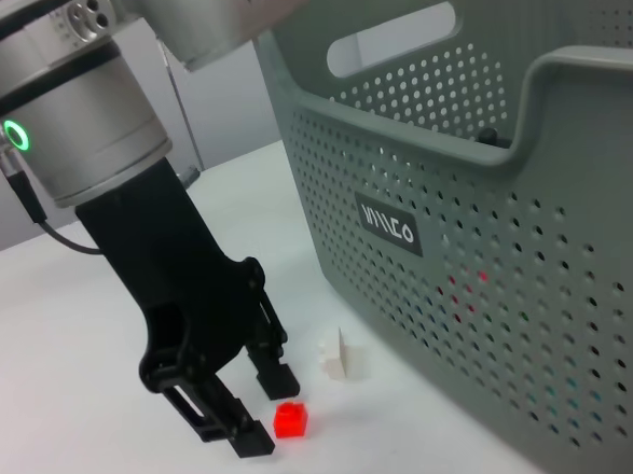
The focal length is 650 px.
Quick check: how far is pixel (54, 70) from pixel (531, 298), in meters?
roughly 0.189 m
Order pixel (96, 374) and pixel (28, 125) by distance to the camera: which is closest?
pixel (28, 125)
How far does the camera sit from pixel (432, 101), in meters?
roughly 0.496 m
